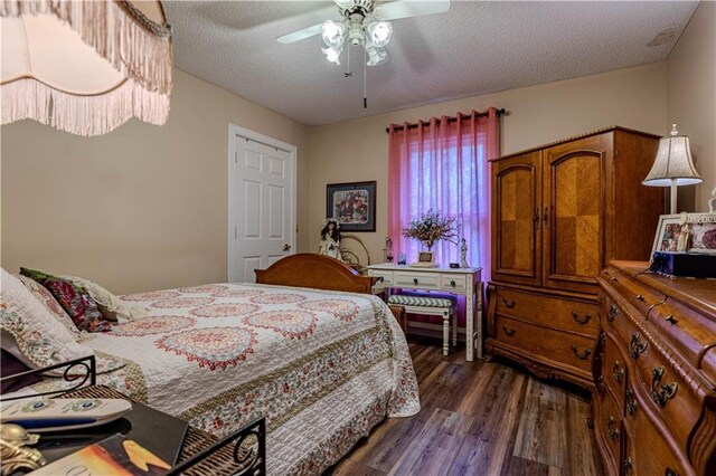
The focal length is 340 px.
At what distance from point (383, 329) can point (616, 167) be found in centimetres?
186

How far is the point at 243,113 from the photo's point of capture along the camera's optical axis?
142 inches

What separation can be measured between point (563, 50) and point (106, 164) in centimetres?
358

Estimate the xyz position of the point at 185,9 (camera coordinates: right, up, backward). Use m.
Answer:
(-1.12, 1.48, -2.20)

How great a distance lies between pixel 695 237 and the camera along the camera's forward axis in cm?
148

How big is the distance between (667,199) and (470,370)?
1.91 meters

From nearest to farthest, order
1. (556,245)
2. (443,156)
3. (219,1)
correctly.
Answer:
(219,1)
(556,245)
(443,156)

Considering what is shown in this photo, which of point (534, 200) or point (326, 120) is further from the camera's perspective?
point (326, 120)

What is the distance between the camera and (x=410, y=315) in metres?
3.93

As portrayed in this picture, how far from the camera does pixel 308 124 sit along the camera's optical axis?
14.8 feet

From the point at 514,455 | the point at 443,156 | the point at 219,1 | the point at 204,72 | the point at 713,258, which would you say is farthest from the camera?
the point at 443,156

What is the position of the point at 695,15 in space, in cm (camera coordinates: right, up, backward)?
(212, 140, -214)

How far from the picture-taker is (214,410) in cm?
119

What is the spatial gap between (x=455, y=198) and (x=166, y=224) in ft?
9.15

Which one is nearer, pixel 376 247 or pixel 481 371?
pixel 481 371

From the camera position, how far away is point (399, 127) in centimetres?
390

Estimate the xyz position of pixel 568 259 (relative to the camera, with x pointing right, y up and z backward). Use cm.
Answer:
(152, -16, -246)

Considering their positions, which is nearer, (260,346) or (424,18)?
(260,346)

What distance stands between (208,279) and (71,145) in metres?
1.52

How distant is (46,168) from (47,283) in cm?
116

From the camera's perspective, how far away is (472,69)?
9.70ft

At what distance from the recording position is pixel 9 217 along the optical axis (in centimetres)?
206

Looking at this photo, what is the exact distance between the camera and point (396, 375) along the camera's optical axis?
214cm
